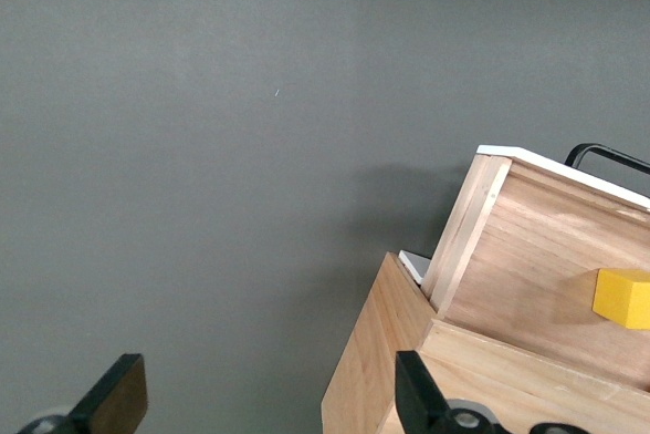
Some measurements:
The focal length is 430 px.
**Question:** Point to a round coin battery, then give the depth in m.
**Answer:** I can't spot any round coin battery.

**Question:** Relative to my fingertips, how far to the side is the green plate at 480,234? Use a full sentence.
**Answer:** I can't find the green plate in this picture.

